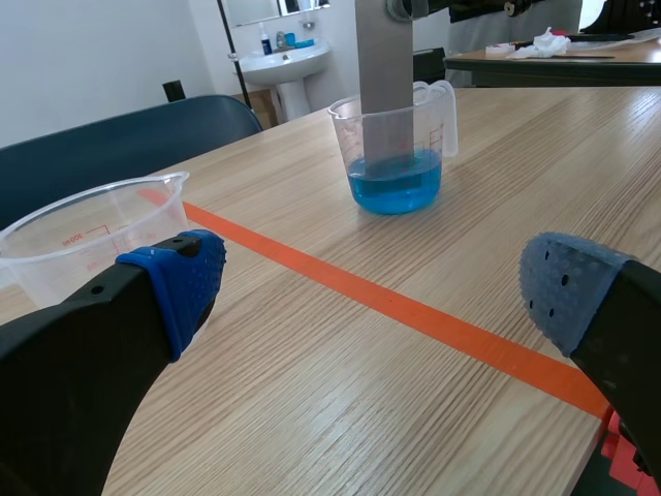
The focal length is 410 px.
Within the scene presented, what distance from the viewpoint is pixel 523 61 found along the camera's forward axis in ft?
2.43

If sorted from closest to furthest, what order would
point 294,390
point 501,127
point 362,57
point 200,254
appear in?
point 200,254 < point 294,390 < point 362,57 < point 501,127

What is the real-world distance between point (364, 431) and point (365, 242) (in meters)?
0.16

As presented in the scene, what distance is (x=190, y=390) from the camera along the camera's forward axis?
0.679ft

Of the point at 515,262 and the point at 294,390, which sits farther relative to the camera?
the point at 515,262

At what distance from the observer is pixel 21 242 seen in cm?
21.3

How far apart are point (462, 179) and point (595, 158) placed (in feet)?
0.40

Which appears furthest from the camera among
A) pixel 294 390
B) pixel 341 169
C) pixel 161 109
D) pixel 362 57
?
pixel 161 109

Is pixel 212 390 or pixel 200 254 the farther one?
pixel 212 390

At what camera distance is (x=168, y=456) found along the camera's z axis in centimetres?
17.6

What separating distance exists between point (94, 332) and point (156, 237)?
0.428ft

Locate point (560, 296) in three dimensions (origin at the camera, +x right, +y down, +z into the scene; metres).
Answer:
(0.053, 0.010, 0.095)

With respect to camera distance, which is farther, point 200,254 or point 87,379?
point 200,254

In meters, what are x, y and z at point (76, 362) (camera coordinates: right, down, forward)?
(-0.043, 0.018, 0.067)

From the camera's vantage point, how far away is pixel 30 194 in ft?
1.85

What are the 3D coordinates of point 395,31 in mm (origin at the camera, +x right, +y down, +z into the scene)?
(42, -156, 281)

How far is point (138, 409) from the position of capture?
201 millimetres

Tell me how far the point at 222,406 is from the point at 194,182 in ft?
1.24

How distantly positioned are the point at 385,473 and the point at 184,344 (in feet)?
0.32

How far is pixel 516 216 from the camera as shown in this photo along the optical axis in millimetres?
302

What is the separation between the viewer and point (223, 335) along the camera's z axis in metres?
0.24

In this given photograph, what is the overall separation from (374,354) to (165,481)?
10.7cm

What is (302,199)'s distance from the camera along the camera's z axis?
40.0 cm
